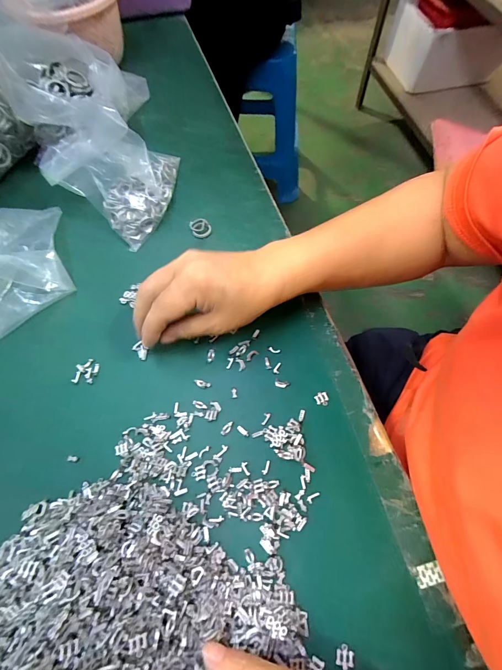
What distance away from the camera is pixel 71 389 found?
11.43 inches

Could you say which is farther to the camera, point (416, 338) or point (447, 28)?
point (447, 28)

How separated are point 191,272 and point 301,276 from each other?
89mm

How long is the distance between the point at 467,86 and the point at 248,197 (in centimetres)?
141.4

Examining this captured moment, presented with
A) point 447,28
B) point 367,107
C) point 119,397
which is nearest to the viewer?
point 119,397

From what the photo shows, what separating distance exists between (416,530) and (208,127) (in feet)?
1.64

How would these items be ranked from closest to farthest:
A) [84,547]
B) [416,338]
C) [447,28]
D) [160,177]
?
[84,547] → [160,177] → [416,338] → [447,28]

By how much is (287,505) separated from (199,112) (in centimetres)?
48.6

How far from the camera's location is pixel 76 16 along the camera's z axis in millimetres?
398

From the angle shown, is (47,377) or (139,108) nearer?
(47,377)

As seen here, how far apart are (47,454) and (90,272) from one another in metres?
0.18

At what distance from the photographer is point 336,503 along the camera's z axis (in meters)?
0.25

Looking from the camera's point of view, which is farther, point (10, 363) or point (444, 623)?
point (10, 363)

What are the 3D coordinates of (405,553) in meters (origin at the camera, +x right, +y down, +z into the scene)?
(0.112, 0.158, 0.234)

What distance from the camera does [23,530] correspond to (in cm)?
24.0

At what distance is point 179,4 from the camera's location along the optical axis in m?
0.55

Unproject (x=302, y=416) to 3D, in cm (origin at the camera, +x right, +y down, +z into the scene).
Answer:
(4.4, 7.0, 27.5)

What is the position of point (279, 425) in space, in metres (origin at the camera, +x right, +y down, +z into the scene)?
(0.024, 0.076, 0.272)

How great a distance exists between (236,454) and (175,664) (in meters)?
0.13

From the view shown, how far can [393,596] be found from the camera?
224 mm

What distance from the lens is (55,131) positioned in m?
0.38

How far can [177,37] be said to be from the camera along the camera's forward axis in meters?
0.52

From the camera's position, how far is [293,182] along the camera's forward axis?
127.5 centimetres
